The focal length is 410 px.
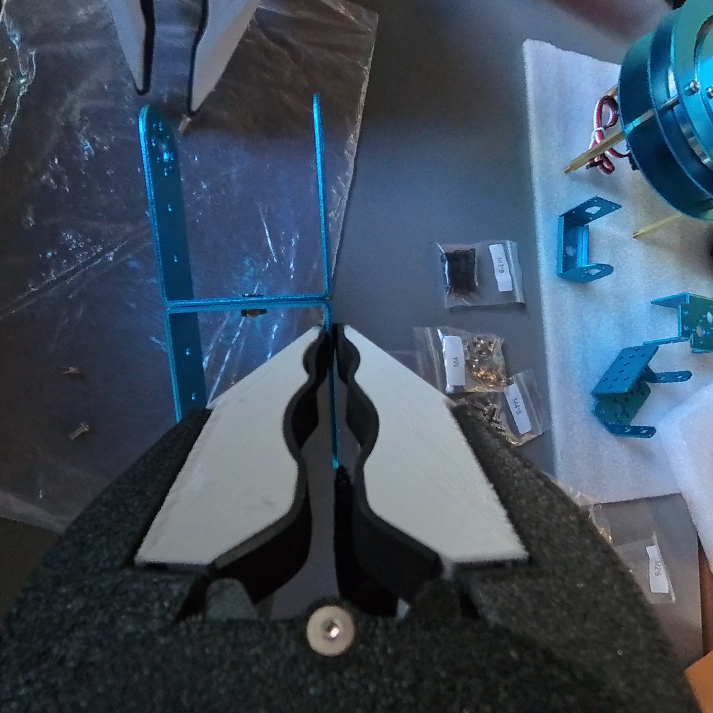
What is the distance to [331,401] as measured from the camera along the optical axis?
159mm

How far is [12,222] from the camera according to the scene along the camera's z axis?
173 millimetres

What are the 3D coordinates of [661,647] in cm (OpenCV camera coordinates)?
(4.0, 3.8, 5.4)

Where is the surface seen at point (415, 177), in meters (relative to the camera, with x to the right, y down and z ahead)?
(0.034, -0.107, 0.252)

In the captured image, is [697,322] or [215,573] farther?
[697,322]

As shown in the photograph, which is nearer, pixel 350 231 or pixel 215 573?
pixel 215 573

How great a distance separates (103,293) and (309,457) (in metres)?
0.13

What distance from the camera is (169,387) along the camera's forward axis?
187mm

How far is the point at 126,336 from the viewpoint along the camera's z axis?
18.4 centimetres

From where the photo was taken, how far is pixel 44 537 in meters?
0.16

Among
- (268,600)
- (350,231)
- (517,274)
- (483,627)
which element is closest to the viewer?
(483,627)

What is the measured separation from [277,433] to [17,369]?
15.2 centimetres

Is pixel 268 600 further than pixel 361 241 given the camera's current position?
No

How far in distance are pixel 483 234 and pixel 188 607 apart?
0.26 metres

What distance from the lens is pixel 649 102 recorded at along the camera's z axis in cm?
24.0

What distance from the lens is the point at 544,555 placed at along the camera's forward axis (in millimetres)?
65

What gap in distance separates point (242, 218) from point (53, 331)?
4.07 inches

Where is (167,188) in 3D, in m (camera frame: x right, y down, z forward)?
(-0.066, -0.057, 0.138)

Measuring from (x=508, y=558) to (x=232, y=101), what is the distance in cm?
24.3

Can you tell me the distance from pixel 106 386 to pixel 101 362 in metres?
0.01

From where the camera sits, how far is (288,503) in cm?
7.1

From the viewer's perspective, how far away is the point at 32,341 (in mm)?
170

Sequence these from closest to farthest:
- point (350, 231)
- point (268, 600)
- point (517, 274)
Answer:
point (268, 600)
point (350, 231)
point (517, 274)
